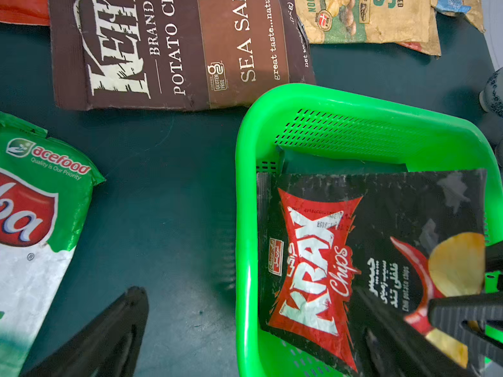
| the white-green bag located at (4, 241) fingertip range | 21 centimetres |
| the black-red Krax bag located at (328, 259) distance from fingertips | 12 centimetres |
| the green basket located at (244, 192) position wrt fingertips | 0 centimetres left, 1 centimetre up, 8 centimetres forward |
